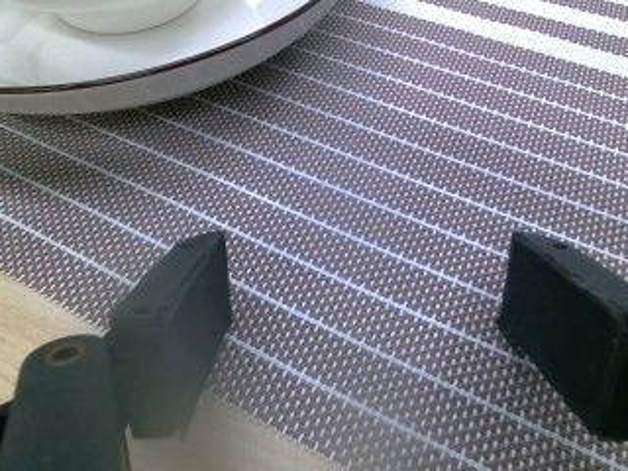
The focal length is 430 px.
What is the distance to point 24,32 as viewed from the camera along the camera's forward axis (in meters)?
0.156

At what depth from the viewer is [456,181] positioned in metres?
0.125

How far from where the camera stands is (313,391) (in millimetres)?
98

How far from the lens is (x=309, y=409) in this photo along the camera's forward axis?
3.78 inches

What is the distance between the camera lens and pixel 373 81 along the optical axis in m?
0.148

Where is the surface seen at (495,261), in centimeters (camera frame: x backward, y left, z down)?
(-11.2, -4.9, 0.7)

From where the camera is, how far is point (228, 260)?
115 mm

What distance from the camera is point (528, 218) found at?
0.118 meters

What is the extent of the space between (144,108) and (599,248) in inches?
5.75

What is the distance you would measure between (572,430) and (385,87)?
0.373ft

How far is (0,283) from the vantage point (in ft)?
0.376

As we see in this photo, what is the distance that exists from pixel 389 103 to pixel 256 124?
0.045 metres

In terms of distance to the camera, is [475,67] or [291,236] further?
[475,67]

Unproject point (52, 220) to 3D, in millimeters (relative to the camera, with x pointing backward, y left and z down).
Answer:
(-124, 75, -4)

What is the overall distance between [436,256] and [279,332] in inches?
1.81

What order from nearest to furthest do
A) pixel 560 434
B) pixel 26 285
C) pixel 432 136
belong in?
pixel 560 434, pixel 26 285, pixel 432 136

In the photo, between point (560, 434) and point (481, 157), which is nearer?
point (560, 434)

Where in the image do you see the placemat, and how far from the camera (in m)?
[462, 148], 0.131 m
